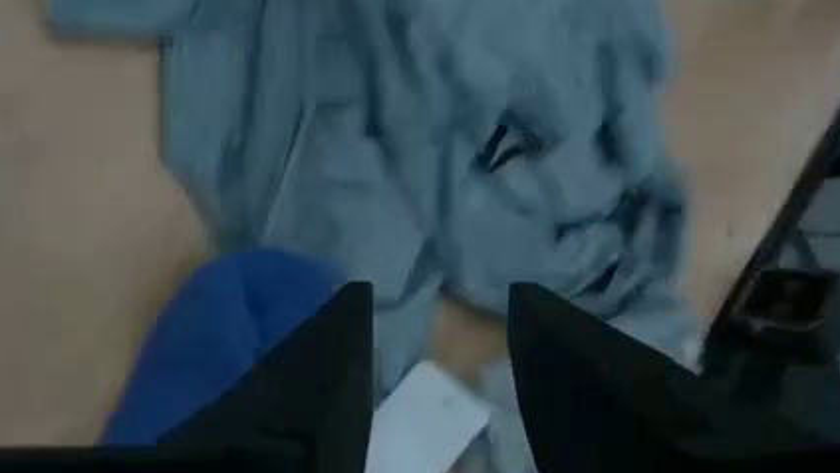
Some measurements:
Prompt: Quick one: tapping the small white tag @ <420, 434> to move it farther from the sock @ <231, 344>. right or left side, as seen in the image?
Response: left

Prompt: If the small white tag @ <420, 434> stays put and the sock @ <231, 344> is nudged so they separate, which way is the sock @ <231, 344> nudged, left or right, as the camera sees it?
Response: left

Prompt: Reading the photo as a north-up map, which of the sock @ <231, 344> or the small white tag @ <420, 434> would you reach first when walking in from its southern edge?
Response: the small white tag

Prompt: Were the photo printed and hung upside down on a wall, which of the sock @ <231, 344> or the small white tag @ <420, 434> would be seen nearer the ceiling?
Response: the small white tag

